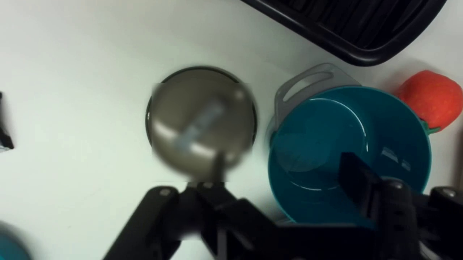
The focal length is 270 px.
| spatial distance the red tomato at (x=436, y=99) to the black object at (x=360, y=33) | 0.087 meters |
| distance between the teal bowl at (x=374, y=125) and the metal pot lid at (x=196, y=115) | 0.167 meters |
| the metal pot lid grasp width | 0.109 meters |
